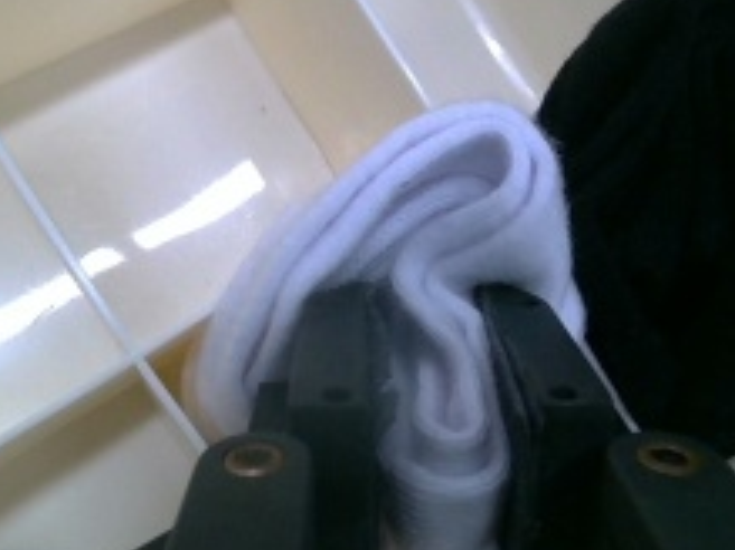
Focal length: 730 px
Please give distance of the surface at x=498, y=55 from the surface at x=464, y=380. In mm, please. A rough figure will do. 115 millimetres
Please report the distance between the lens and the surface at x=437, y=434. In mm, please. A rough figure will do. 77 millimetres
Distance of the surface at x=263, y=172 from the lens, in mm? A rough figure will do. 153 millimetres
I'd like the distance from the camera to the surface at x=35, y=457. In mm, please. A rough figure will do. 131 millimetres
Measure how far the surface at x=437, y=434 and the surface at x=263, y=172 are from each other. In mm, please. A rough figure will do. 91 millimetres
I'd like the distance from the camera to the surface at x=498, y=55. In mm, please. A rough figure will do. 174 millimetres
